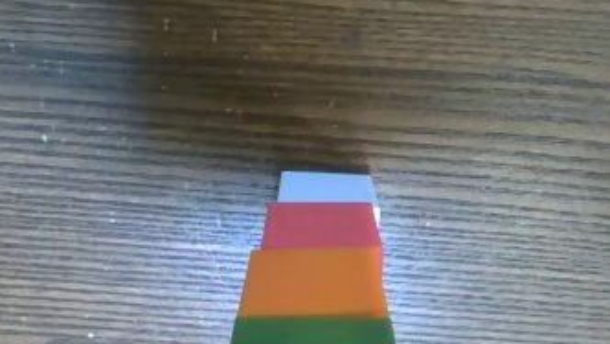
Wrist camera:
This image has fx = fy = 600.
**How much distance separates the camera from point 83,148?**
17.2 cm.

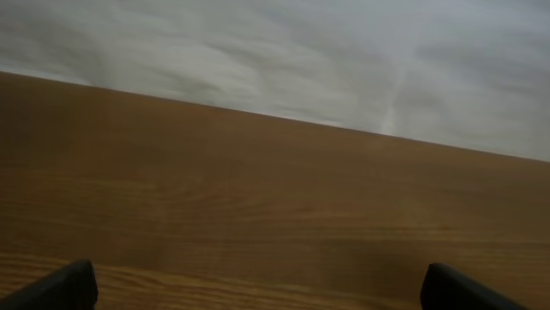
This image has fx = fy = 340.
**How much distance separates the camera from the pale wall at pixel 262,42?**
57.9 cm.

